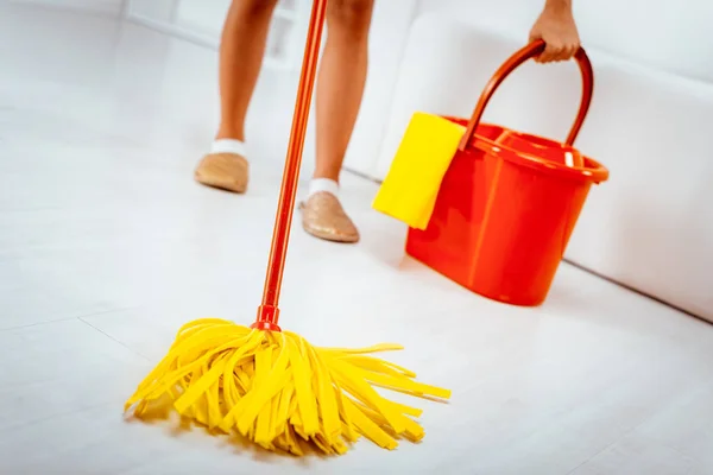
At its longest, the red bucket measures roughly 0.44 m.
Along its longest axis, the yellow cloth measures 0.19 m.
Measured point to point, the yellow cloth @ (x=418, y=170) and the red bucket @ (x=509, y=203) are 0.17 m apart.
